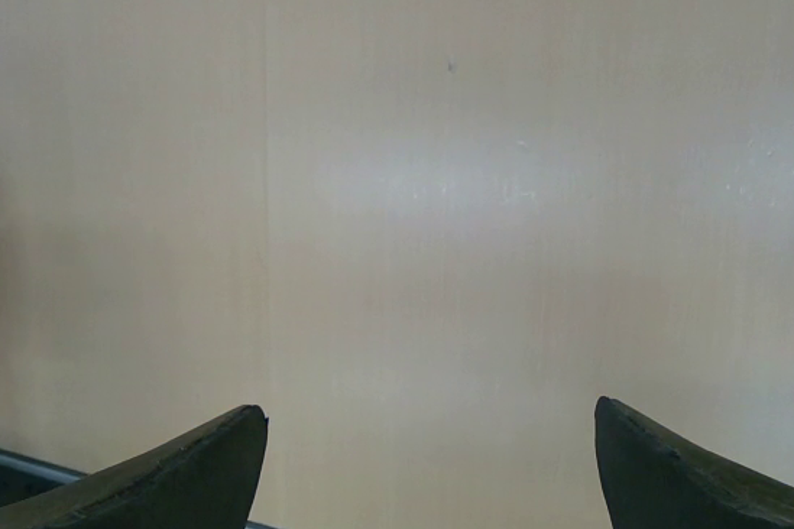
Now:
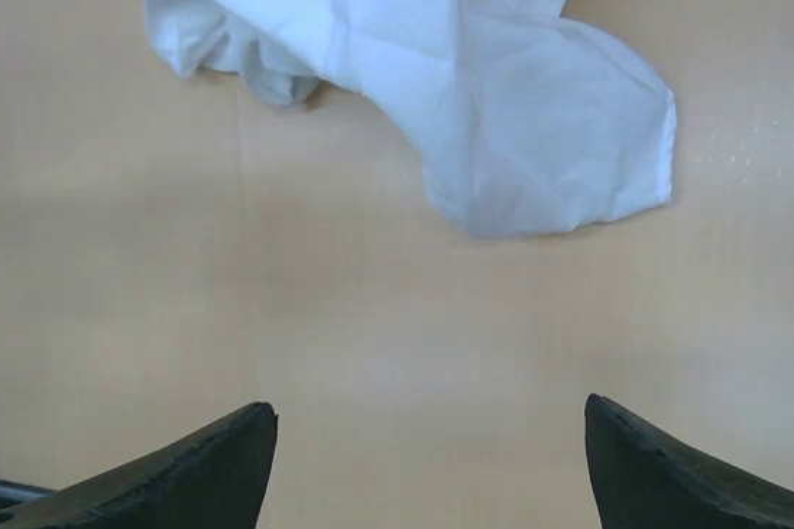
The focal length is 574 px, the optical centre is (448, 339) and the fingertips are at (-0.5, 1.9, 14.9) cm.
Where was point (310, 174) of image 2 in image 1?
[329, 188]
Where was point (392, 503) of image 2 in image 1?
[392, 509]
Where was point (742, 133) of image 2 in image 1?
[737, 162]
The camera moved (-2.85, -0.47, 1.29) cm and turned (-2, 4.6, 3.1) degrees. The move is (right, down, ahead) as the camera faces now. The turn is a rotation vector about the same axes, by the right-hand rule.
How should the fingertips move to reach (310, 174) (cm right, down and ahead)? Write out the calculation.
In image 1: (329, 188)
Lens distortion: small
Corrected for the turn = (329, 188) rotated by (2, -4.6, -3.1) degrees = (270, 171)
Shift in x = 270 - 310 = -40 px
Pixels from centre = 270 - 448 = -178 px
Depth = (focal length * move right - pixels from centre * move ahead) / shift = (574 * (-2.85) - (-178) * 1.29) / (-40) = (-1635.9 - (-229.62)) / (-40) = -1406.28 / (-40) = 35.2 cm
Right of the camera = (x - centre x) * depth / focal length = (310 - 448) * 35.2 / 574 = -8.5 cm
Down from the camera = (y - centre y) * depth / focal length = (174 - 339) * 35.2 / 574 = -10.1 cm
From the fingertips = (right, down, depth) - fingertips = (-8.5, -10.1, 35.2) - (-0.5, 1.9, 14.9) = (-8.0, -12.0, 20.3) cm
Would the fingertips close on that exact spot? no
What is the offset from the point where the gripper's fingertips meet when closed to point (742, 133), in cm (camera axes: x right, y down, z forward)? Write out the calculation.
In image 1: (737, 162)
Lens distortion: small
Corrected for the turn = (737, 162) rotated by (2, -4.6, -3.1) degrees = (674, 133)
Shift in x = 674 - 742 = -68 px
Pixels from centre = 674 - 448 = 226 px
Depth = (focal length * move right - pixels from centre * move ahead) / shift = (574 * (-2.85) - 226 * 1.29) / (-68) = (-1635.9 - 291.54) / (-68) = -1927.44 / (-68) = 28.3 cm
Right of the camera ≈ 14.7 cm
Down from the camera ≈ -10.3 cm
From the fingertips = (right, down, depth) - fingertips = (14.7, -10.3, 28.3) - (-0.5, 1.9, 14.9) = (15.2, -12.2, 13.4) cm
Would the fingertips close on that exact spot? no
